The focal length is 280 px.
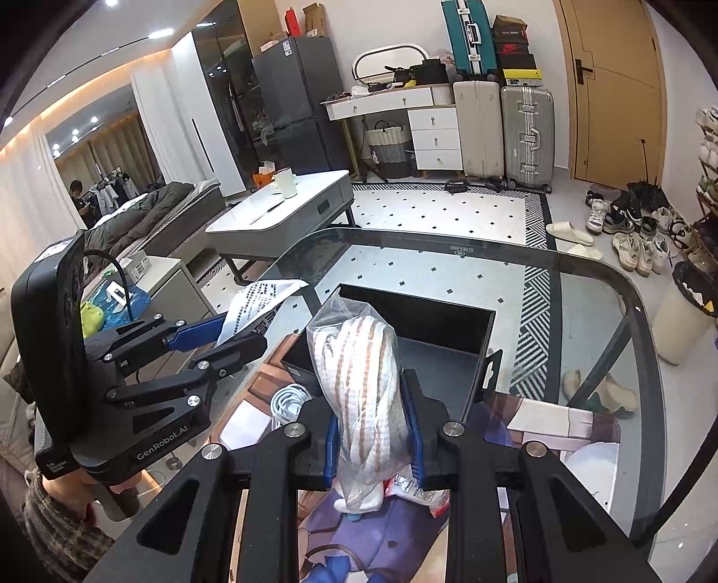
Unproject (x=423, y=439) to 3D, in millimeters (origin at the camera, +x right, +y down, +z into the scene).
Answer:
(15, 39, 75)

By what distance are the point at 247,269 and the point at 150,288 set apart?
92.0cm

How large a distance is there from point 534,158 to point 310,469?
1905 millimetres

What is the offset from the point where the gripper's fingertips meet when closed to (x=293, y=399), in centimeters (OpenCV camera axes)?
(-7.8, 4.9, 12.1)

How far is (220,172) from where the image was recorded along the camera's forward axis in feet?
8.82

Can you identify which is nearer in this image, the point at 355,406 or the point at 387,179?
the point at 355,406

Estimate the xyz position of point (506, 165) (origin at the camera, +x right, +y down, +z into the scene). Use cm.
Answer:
(88.2, -95.9, 147.8)

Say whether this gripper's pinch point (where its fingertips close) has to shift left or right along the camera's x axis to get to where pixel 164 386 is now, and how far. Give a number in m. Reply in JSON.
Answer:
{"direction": "left", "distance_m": 0.108}

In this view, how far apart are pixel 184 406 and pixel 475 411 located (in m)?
0.25

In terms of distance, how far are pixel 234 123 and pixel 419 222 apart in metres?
2.33

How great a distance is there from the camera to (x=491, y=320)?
23.0 centimetres

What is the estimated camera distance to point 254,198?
4.251 feet

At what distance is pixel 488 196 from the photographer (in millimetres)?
1501

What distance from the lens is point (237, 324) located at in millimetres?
171

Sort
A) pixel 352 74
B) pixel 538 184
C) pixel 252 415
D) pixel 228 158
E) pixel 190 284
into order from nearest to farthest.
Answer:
pixel 252 415 < pixel 190 284 < pixel 538 184 < pixel 352 74 < pixel 228 158

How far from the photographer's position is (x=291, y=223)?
98.3 centimetres

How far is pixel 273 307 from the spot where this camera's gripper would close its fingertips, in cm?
8.9

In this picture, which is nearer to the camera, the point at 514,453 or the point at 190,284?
the point at 514,453

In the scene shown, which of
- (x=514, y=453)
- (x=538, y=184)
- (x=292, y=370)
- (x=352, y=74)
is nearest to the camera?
(x=514, y=453)

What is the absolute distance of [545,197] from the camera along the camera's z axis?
4.606 feet

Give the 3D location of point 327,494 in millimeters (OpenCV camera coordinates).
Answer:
(-42, 171, 213)

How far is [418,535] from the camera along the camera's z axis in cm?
17.4

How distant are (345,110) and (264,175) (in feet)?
3.47

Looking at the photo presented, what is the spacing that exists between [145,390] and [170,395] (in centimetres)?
1.5

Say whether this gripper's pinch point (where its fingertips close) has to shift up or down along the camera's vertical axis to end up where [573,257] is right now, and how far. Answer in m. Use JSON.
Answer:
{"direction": "up", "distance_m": 0.130}

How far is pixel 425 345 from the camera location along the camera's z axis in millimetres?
309

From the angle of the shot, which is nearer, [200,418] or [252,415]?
[200,418]
